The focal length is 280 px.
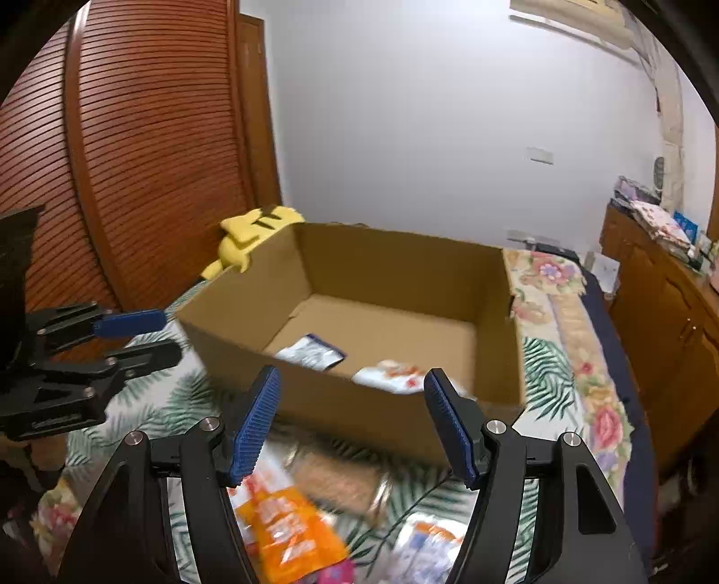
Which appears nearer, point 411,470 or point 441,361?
point 411,470

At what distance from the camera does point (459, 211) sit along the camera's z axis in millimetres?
1774

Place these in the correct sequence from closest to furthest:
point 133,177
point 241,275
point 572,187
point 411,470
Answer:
1. point 411,470
2. point 241,275
3. point 133,177
4. point 572,187

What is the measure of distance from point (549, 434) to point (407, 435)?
18.1cm

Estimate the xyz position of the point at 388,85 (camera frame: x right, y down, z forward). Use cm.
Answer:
(23.7, -138.3, 140.5)

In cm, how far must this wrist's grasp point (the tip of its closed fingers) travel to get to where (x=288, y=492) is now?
14.1

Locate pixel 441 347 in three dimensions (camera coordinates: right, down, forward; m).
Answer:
(0.118, 0.065, 0.349)

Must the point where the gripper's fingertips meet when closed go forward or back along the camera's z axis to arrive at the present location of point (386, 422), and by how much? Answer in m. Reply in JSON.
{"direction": "forward", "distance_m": 0.063}

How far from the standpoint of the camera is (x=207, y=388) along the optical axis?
30.5 cm

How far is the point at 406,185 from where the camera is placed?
1.803 meters

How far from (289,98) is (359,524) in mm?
2292

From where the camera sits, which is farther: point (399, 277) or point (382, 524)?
point (399, 277)

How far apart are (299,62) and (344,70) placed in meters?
0.373

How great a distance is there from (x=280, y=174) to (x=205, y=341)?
7.191ft

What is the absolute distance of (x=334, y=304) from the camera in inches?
17.19

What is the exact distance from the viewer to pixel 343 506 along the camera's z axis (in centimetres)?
18.4

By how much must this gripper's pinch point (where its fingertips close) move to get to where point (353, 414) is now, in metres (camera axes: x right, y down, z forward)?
(0.000, 0.054, 0.072)

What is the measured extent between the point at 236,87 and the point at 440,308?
114.7cm

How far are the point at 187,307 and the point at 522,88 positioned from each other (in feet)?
6.497

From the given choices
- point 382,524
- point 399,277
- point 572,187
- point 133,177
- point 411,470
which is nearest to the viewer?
point 382,524

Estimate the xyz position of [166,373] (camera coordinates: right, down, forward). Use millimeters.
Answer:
(-264, 108, 321)

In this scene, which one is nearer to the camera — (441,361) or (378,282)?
(441,361)

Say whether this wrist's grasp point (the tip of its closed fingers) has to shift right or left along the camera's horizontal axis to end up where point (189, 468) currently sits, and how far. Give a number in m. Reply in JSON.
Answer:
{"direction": "left", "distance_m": 0.044}

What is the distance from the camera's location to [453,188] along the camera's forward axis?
169.2 centimetres

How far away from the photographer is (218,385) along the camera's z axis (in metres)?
0.300

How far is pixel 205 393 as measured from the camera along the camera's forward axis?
0.299 meters

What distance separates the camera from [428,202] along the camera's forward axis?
1820 mm
